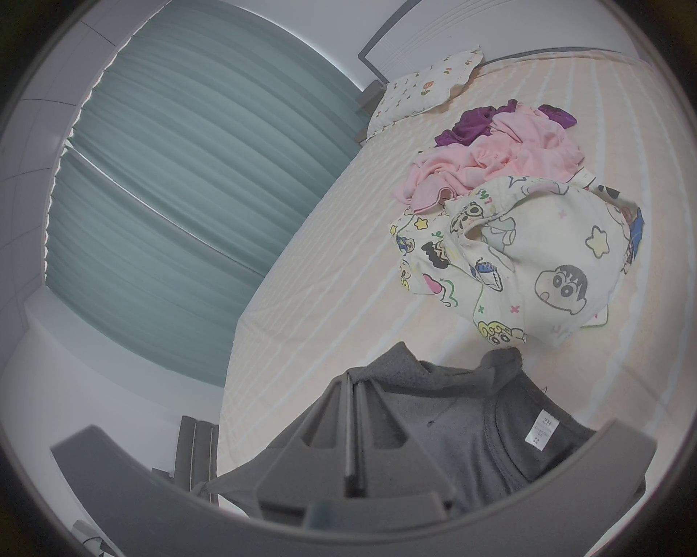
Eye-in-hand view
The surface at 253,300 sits 114 centimetres from the camera.
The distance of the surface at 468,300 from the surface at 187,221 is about 168 centimetres.
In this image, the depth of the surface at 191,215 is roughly 110 centimetres.
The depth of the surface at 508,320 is 12 centimetres.
